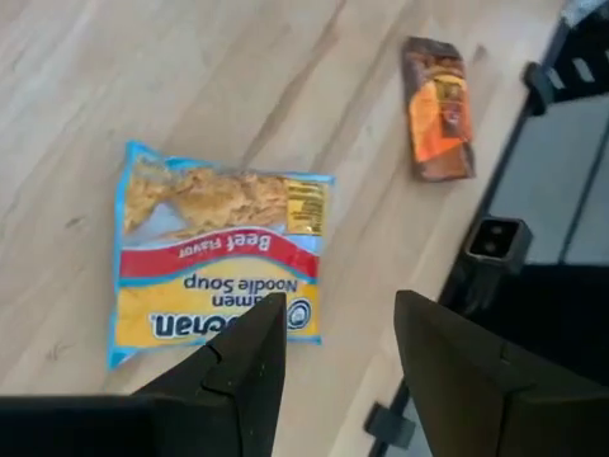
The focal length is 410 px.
The spot at x=371, y=43 has a depth from the camera of 0.334 metres.
In this image, the depth of the spot at x=458, y=26 is roughly 0.390 metres.
Relative to the camera, the spot at x=596, y=128 sits at a depth of 2.296 metres.
The range from the camera to the spot at x=432, y=180 is 0.356 metres.
From where the picture was taken, the spot at x=387, y=37 is about 0.343 metres away.
In this photo, of the spot at x=570, y=52 and the spot at x=438, y=274, the more distant one is the spot at x=570, y=52.
The distance of the spot at x=596, y=128 from the spot at x=387, y=37 is about 2.533 metres.
